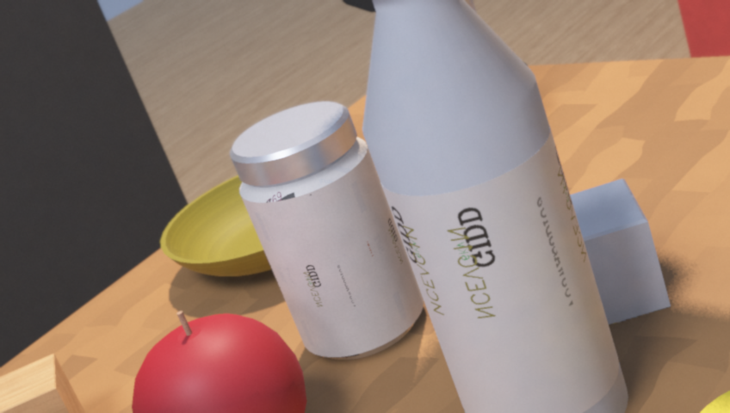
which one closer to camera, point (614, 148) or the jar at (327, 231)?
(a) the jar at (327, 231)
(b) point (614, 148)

(a) the jar at (327, 231)

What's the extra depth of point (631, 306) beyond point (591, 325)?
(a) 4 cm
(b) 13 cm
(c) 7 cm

(c) 7 cm

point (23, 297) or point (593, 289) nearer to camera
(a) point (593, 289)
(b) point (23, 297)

(a) point (593, 289)

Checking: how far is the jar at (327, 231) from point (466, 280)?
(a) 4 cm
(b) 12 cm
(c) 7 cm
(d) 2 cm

(b) 12 cm

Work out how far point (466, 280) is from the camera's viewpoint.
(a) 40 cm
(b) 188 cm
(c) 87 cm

(a) 40 cm

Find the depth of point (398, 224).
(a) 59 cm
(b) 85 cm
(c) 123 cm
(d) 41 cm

(d) 41 cm

